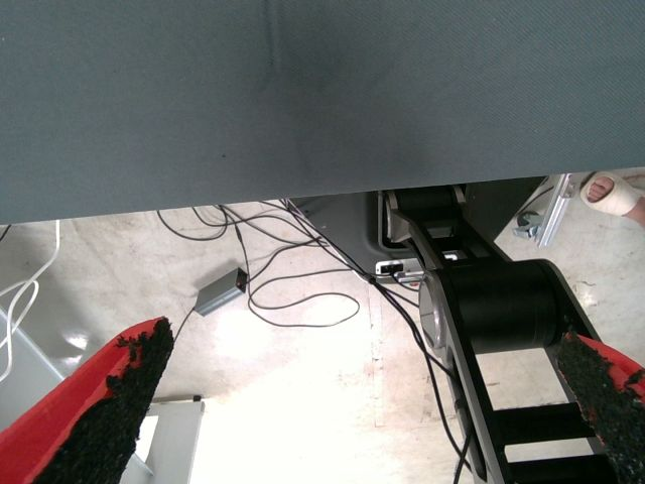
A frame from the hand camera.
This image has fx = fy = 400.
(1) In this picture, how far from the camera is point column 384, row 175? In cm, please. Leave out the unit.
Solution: 21.9
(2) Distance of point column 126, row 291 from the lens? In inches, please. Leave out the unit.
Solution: 56.6
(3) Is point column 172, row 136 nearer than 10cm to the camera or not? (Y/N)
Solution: N
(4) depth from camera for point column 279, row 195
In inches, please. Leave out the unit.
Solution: 8.8
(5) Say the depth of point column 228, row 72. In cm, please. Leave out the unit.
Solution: 18.0
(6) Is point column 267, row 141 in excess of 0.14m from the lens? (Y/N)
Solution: Y
